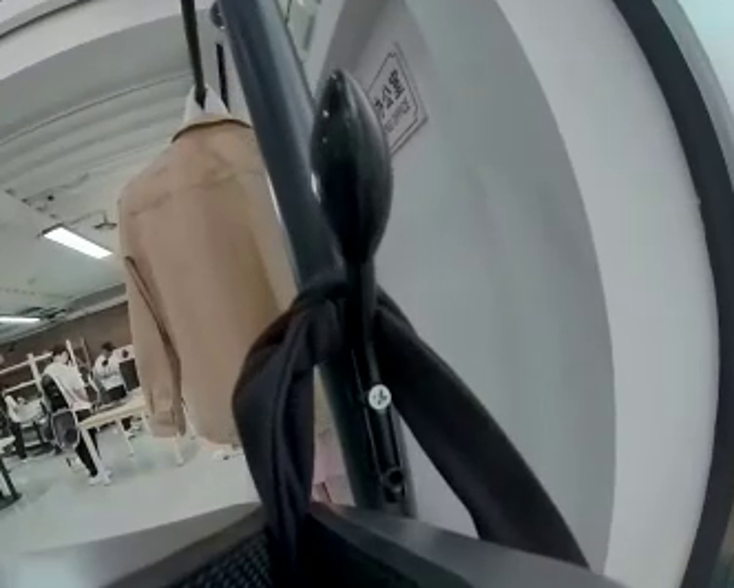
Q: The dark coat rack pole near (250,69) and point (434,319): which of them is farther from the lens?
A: point (434,319)
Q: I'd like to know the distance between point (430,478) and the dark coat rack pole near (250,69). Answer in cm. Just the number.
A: 75.1
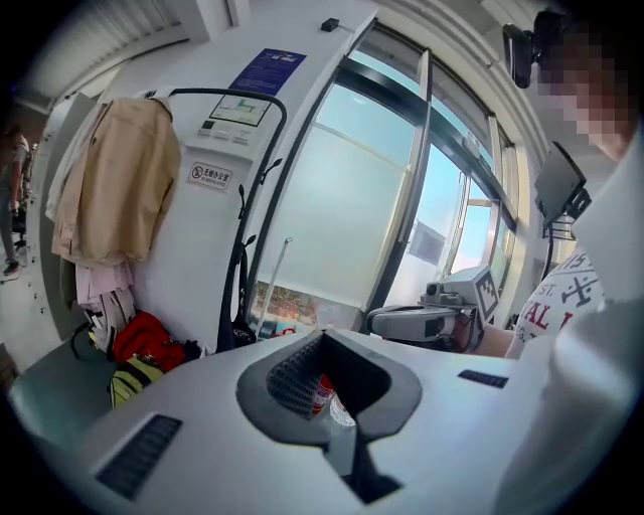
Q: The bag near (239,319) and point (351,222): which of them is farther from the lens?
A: point (351,222)
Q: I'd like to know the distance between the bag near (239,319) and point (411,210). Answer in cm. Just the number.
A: 134.7
